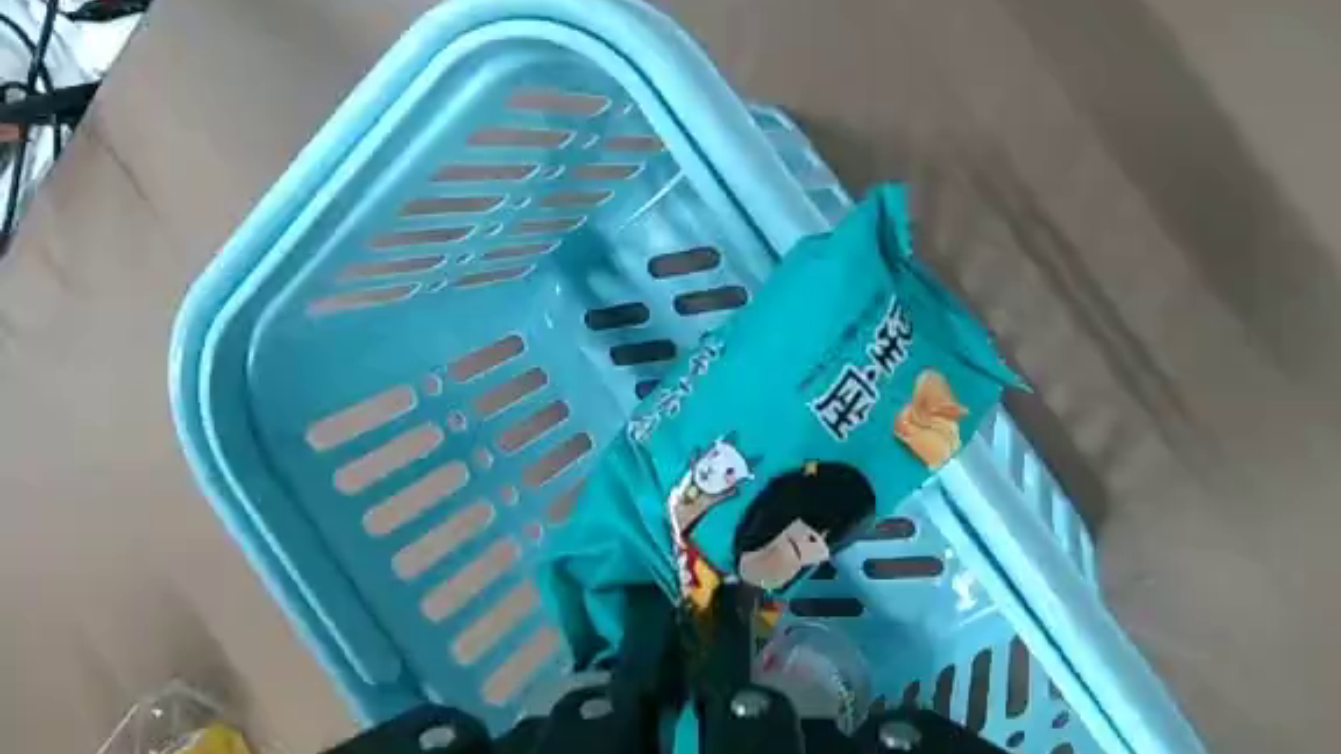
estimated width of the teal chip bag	0.044 m.
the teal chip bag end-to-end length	0.087 m.
